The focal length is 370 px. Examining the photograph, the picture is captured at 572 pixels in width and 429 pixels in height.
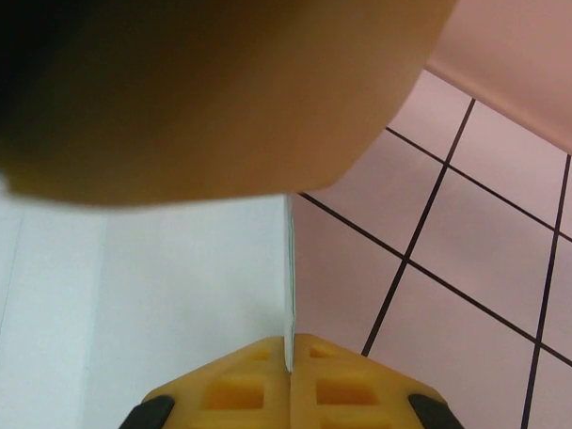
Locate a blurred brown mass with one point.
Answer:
(186, 84)

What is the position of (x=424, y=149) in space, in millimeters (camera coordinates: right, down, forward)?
(113, -53, 303)

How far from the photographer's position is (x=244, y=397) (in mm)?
70

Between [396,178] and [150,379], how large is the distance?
21.2 centimetres

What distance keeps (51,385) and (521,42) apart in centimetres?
42.3

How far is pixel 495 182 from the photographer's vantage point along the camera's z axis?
30.3 centimetres

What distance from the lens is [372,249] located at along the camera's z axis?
9.68 inches

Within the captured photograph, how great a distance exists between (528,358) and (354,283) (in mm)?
121

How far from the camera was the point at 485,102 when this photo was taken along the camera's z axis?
35.7 cm

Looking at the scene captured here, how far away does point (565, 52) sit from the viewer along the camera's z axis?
1.047 ft

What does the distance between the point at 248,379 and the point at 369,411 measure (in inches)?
0.91

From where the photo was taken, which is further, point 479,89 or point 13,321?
point 479,89

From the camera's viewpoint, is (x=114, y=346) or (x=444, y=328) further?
(x=444, y=328)

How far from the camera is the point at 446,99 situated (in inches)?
13.41

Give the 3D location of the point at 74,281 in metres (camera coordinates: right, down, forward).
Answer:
(-0.105, 0.034, 0.182)

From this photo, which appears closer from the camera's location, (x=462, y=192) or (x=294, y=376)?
(x=294, y=376)

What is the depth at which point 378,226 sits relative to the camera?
0.256 meters

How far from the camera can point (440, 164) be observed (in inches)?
11.77
